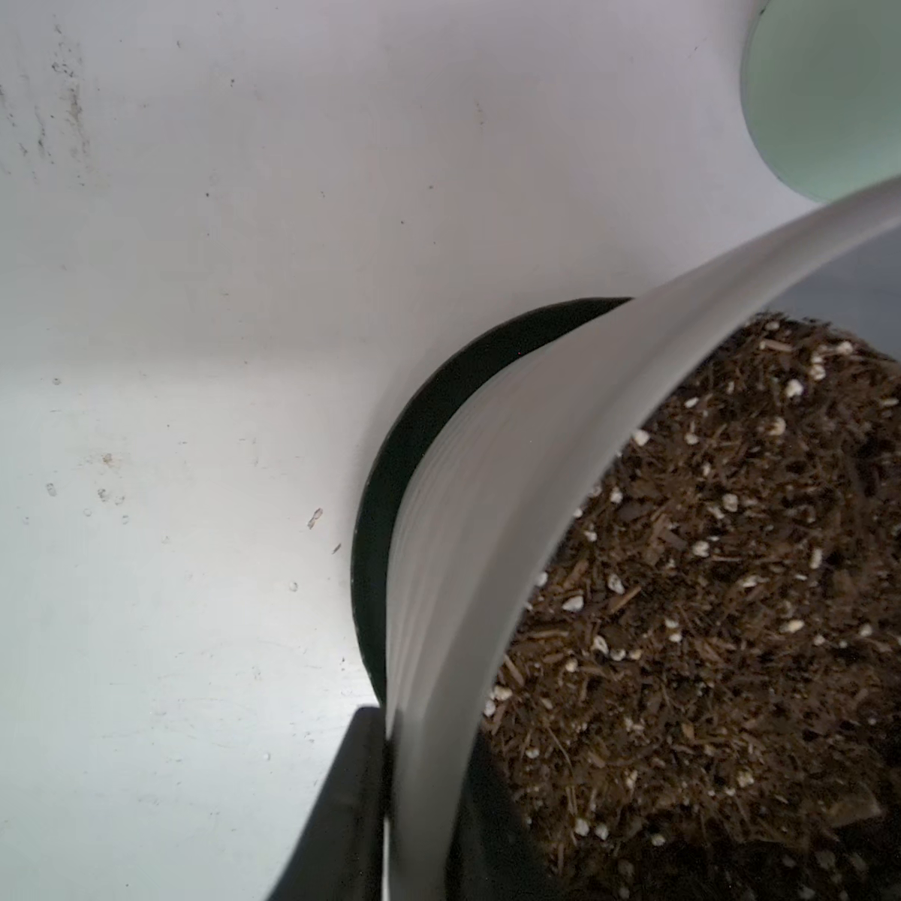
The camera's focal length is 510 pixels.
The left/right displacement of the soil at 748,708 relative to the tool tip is 3.8 inches right.
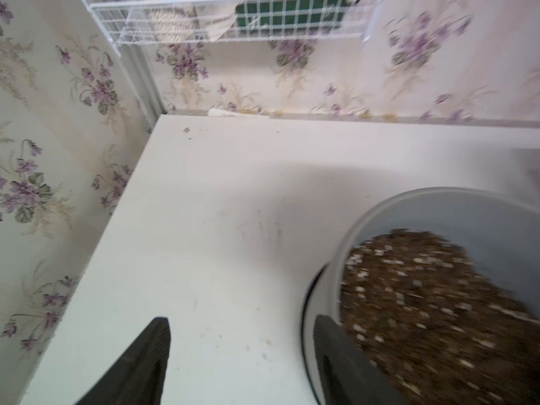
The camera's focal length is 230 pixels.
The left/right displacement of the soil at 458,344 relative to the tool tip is 6.8 inches right.
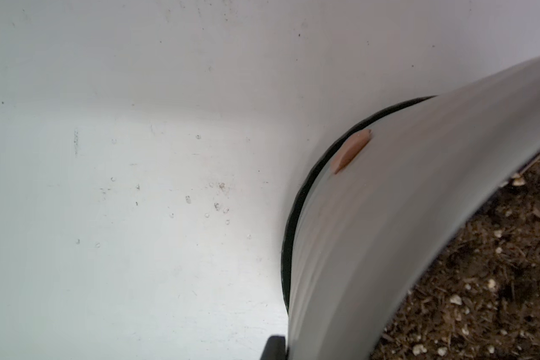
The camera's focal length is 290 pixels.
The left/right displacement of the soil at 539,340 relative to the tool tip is 4.1 inches right.
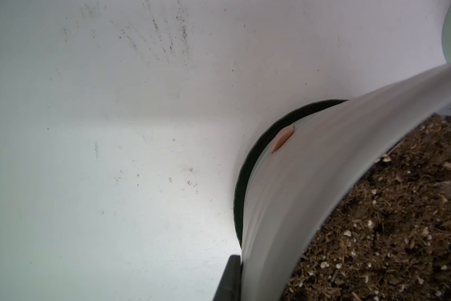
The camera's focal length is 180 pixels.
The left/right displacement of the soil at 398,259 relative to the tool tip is 4.3 inches right.
